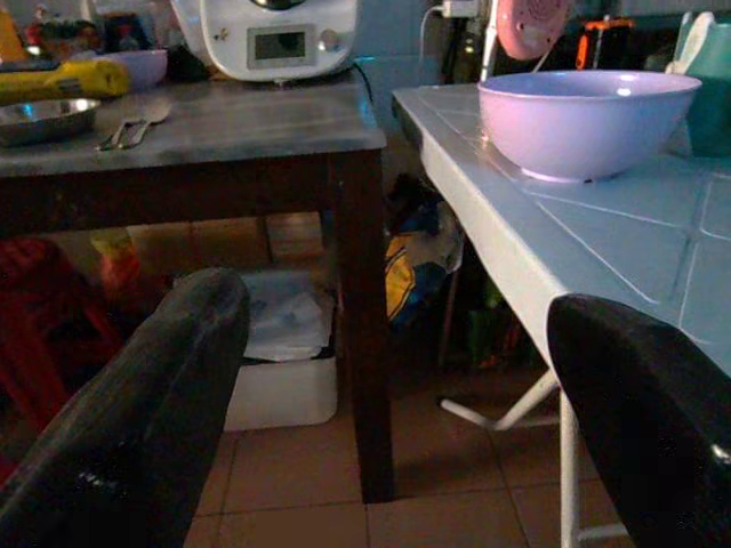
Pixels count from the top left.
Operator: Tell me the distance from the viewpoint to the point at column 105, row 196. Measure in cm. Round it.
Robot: around 53 centimetres
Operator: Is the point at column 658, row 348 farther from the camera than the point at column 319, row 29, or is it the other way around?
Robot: the point at column 319, row 29
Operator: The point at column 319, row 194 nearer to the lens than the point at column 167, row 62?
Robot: yep
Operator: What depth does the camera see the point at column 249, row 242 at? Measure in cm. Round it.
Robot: around 113 centimetres
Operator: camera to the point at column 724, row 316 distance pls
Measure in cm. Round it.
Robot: around 19 centimetres
